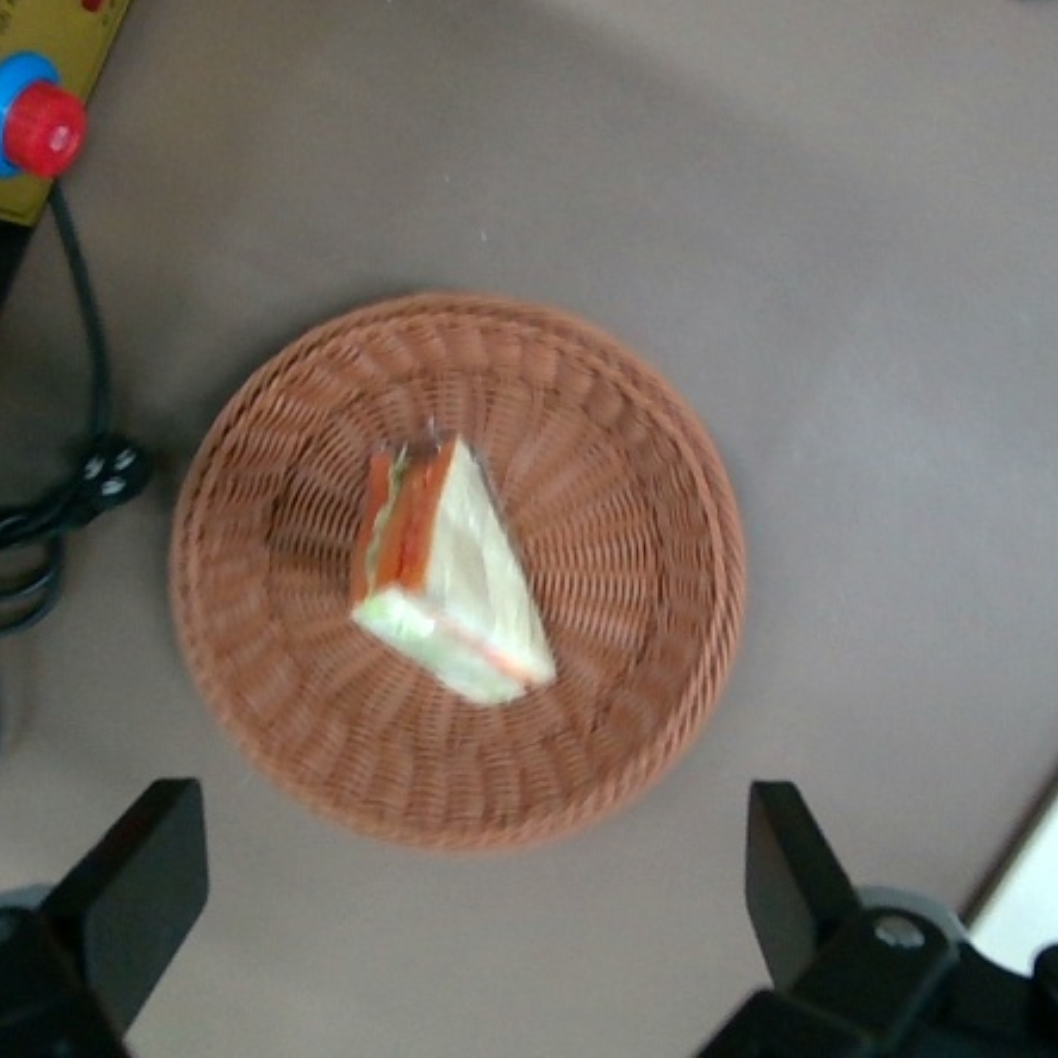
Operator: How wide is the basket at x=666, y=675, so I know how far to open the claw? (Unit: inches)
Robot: ~11.5 inches.
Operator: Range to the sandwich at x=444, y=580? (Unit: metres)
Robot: ~0.404 metres.
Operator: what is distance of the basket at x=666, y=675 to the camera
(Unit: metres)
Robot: ~0.499 metres.
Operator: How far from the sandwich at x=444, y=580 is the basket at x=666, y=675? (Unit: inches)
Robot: ~6.2 inches.
